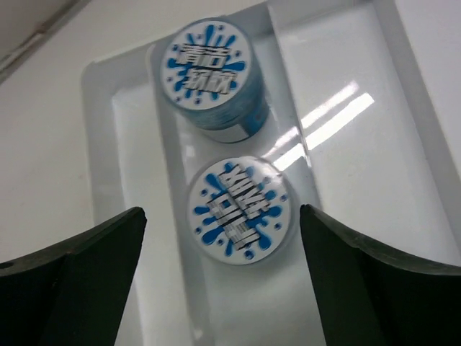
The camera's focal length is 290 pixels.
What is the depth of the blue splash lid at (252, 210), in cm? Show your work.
Real size ≈ 7.4 cm
Opposite edges: (188, 210), (291, 210)
Size in the image = 291 - 188 = 103 px
Depth = focal length × real size / size in the image = 290 × 7.4 / 103 = 20.8 cm
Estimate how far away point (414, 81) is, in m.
0.204
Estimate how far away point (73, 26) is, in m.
0.309
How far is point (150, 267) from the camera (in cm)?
23.6
